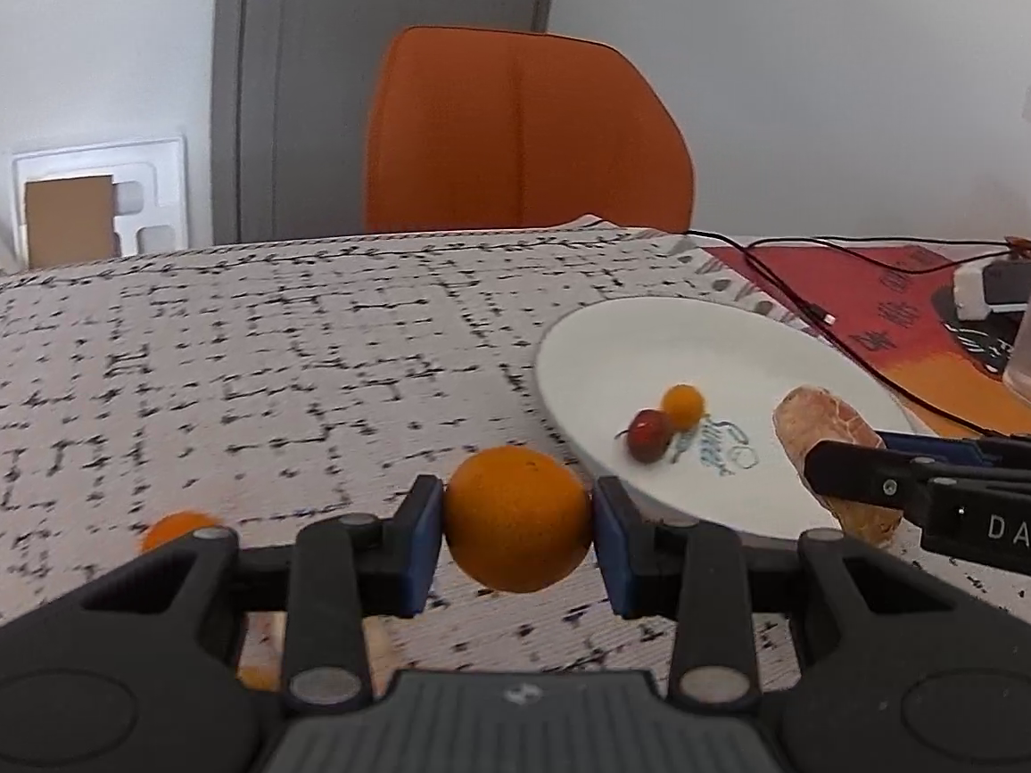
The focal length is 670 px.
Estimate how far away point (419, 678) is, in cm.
6.0
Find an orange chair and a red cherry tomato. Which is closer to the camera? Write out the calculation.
Orange chair: pixel (520, 132), depth ≈ 83.3 cm
Red cherry tomato: pixel (649, 432), depth ≈ 29.6 cm
Depths: 29.6 < 83.3
Closer: red cherry tomato
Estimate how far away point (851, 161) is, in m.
0.931
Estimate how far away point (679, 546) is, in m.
0.102
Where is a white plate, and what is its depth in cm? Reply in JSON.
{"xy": [618, 355], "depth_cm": 36.2}
